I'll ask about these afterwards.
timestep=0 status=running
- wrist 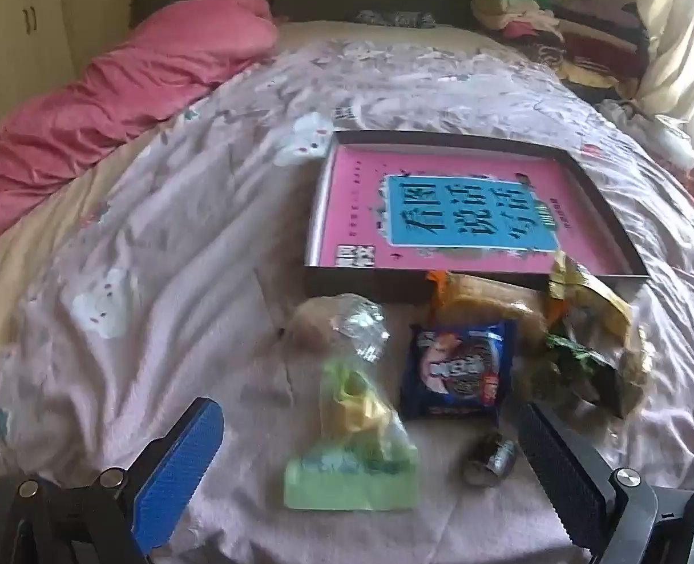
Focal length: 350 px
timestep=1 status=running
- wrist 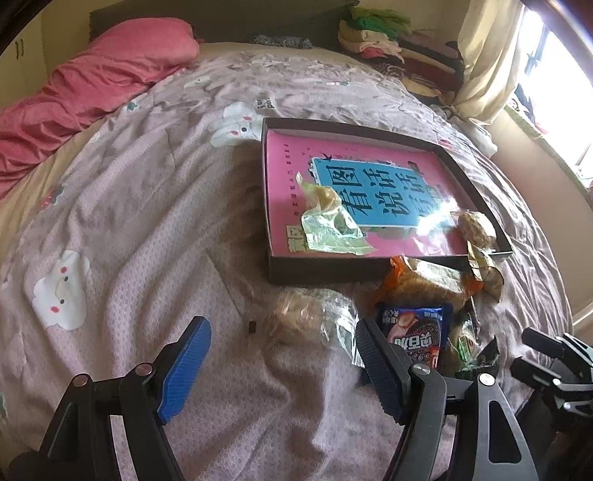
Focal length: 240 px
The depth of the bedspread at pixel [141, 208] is 0.208 meters.
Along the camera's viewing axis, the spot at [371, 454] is 0.114 meters out.
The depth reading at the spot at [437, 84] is 1.305 meters.
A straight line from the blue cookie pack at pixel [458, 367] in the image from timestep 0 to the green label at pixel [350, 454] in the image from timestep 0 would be 0.085 meters long.
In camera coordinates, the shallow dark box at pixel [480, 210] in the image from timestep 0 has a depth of 0.329 meters.
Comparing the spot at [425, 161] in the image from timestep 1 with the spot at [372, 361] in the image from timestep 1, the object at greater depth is the spot at [425, 161] in the image from timestep 1.
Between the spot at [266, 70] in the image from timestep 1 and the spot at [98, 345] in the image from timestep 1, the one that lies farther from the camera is the spot at [266, 70] in the image from timestep 1.
